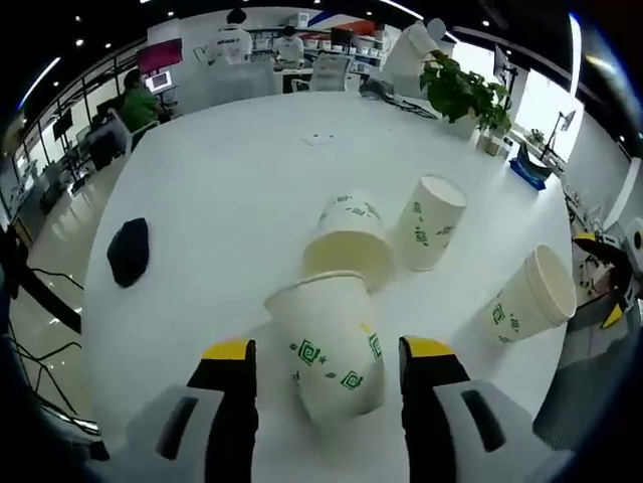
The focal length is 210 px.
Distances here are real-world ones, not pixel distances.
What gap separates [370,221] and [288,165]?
0.228 m

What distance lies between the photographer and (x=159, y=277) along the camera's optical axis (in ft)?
0.594

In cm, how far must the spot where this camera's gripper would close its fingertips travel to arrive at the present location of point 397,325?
8.5

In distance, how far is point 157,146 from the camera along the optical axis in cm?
42.0

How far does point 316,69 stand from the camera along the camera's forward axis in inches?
64.58

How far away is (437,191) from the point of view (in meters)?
0.168

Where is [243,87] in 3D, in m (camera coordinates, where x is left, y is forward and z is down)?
(0.351, 0.681, -0.656)

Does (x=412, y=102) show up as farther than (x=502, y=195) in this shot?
Yes

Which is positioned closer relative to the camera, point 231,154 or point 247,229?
point 247,229

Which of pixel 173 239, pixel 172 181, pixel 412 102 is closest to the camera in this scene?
pixel 173 239

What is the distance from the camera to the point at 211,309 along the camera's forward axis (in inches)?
6.64

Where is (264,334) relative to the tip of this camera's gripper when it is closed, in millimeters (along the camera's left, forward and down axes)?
(49, 36, 27)

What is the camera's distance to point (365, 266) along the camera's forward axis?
0.536 feet

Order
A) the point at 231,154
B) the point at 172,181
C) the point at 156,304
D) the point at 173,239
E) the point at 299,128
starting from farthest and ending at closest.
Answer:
the point at 299,128 > the point at 231,154 > the point at 172,181 > the point at 173,239 > the point at 156,304

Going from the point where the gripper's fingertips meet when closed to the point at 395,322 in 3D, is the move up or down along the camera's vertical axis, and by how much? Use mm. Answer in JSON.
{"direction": "down", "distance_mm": 22}

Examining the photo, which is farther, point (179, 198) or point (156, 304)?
point (179, 198)

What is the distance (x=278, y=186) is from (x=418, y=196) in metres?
0.194

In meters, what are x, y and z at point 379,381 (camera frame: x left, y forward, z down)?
(-0.030, 0.097, 0.078)

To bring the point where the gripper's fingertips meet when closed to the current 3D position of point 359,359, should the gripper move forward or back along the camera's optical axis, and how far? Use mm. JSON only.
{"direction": "back", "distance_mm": 24}

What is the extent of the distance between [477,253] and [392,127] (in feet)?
1.511

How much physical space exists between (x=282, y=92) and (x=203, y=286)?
111.25 inches

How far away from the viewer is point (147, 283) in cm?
17.3

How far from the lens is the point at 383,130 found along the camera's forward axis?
1.660ft

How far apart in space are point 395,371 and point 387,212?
0.194m

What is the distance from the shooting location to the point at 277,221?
0.246 m

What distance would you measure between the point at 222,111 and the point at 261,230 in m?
0.666

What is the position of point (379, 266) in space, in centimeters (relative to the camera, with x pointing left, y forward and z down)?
(-4.2, 16.3, 1.9)
